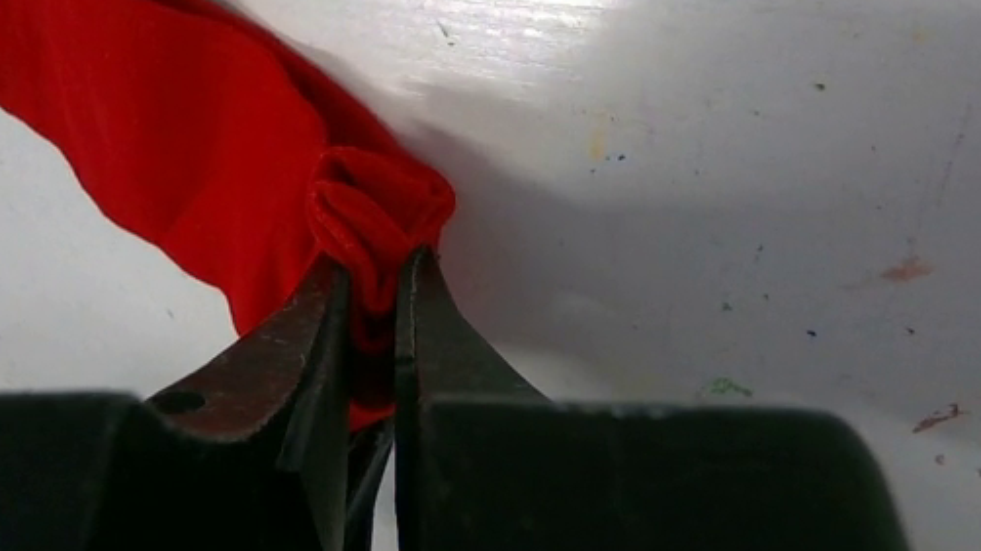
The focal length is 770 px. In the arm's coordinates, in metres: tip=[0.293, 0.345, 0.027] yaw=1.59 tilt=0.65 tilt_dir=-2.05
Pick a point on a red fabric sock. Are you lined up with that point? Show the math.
Red fabric sock: at (204, 135)
Going straight down, the gripper lands at: (421, 224)
Offset right in the image ≈ -0.054 m
Offset up in the image ≈ 0.008 m
Image right, in the arm's axes = (cos(yaw), sin(yaw)) = (cos(1.59), sin(1.59)) = (-0.019, 1.000)
Image up, in the arm's axes = (-sin(yaw), cos(yaw)) = (-1.000, -0.019)
Move = offset right × image right + offset up × image up = -0.054 × (-0.019, 1.000) + 0.008 × (-1.000, -0.019) = (-0.007, -0.054) m
Target = tip + move = (0.293, 0.345) + (-0.007, -0.054) = (0.286, 0.291) m
Distance to move = √((-0.007)² + (-0.054)²) = 0.054 m
Lined up (within 0.02 m)? 0.054 ≥ 0.02, so no
